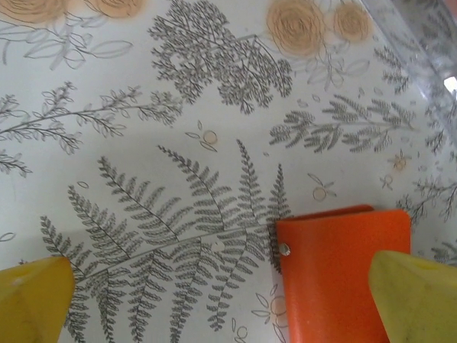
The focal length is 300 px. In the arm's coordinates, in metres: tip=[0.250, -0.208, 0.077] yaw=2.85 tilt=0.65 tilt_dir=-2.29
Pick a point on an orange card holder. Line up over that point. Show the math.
Orange card holder: at (328, 249)
Spot straight below the gripper: (184, 243)
Offset right in the picture ≈ 0.071 m
Offset up in the picture ≈ -0.005 m
Picture right, in the arm's axes = (cos(yaw), sin(yaw)) = (cos(2.85), sin(2.85)) = (-0.958, 0.287)
Picture up, in the arm's axes = (-sin(yaw), cos(yaw)) = (-0.287, -0.958)
Move = offset right × picture right + offset up × picture up = 0.071 × (-0.958, 0.287) + (-0.005) × (-0.287, -0.958) = (-0.067, 0.025) m
New position = tip + move = (0.250, -0.208) + (-0.067, 0.025) = (0.183, -0.183) m
Distance to move = √((-0.067)² + 0.025²) = 0.072 m
Already lined up (within 0.02 m)? 0.072 ≥ 0.02, so no
